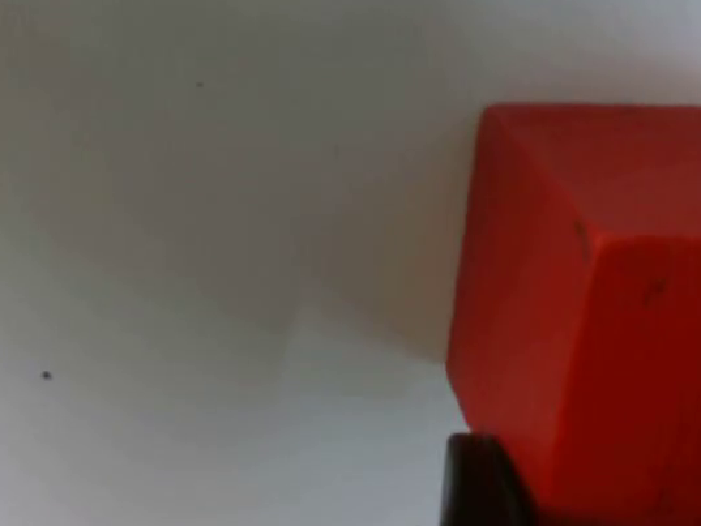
How far from the camera would you say pixel (452, 386) is? Tell me briefly.

Along the camera's viewing axis, pixel (452, 386) is 14.4 centimetres out.

Work out how far pixel (452, 386) is from pixel (457, 231). Tell me briefly.

As the crow flies, pixel (452, 386) to pixel (457, 231) is 2.8 centimetres.

From the camera, how far is pixel (178, 208)? Tell me briefly.

Pixel (178, 208) has a depth from the camera of 13.2 centimetres.

So how far away from us is pixel (340, 71) in this picture? Tell me briefly.

Measured from the camera, pixel (340, 71) is 12.5 centimetres away.

Where along the depth axis is pixel (115, 165), counting from the camera? Tell me briefly.

Seen from the camera, pixel (115, 165) lies at a depth of 12.7 centimetres.

Checking: how far is pixel (457, 231) from my camera right now? Tell me briefly.

Pixel (457, 231) lies at roughly 14.0 centimetres from the camera.

How far away from the viewer does pixel (60, 158) sit? Tell me briefly.

From the viewpoint of this photo, pixel (60, 158) is 12.6 centimetres away.

I want to know how far pixel (80, 312) is from the camera. Tell me briefly.

In this image, the depth of pixel (80, 312) is roughly 13.8 centimetres.

